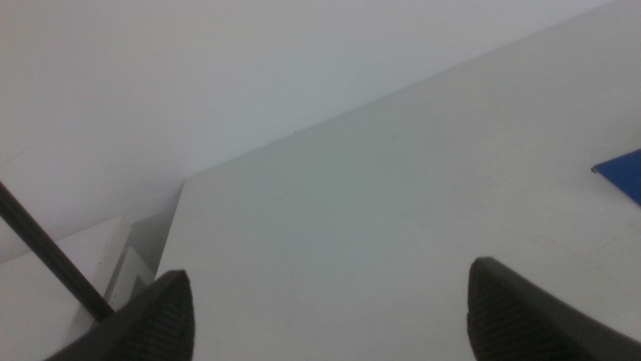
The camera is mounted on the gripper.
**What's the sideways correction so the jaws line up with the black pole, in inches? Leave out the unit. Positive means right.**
-10.6

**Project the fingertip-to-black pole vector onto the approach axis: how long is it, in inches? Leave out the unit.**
10.3

